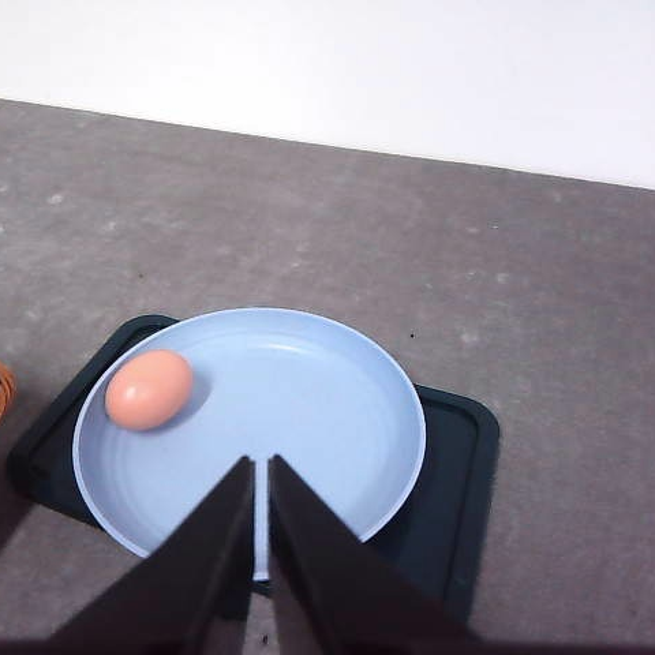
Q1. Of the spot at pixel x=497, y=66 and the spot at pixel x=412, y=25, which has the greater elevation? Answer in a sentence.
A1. Of the spot at pixel x=497, y=66 and the spot at pixel x=412, y=25, the spot at pixel x=412, y=25 is higher.

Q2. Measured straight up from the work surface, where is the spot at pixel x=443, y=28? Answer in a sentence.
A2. The spot at pixel x=443, y=28 is 13.0 cm above the work surface.

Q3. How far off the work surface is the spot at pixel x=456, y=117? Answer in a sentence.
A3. Measured up from the work surface, the spot at pixel x=456, y=117 is at 4.7 cm.

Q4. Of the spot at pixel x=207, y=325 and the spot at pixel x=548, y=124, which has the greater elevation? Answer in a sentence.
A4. Of the spot at pixel x=207, y=325 and the spot at pixel x=548, y=124, the spot at pixel x=548, y=124 is higher.

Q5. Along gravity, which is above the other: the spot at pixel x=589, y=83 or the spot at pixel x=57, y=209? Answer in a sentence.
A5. The one that's higher is the spot at pixel x=589, y=83.

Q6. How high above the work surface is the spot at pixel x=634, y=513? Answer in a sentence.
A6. Measured up from the work surface, the spot at pixel x=634, y=513 is at 0.0 cm.

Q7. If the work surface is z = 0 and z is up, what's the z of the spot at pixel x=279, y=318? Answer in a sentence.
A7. Relative to the work surface, the height of the spot at pixel x=279, y=318 is 2.9 cm.

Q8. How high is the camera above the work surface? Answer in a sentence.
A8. The lens's height over the work surface is 30.6 cm.

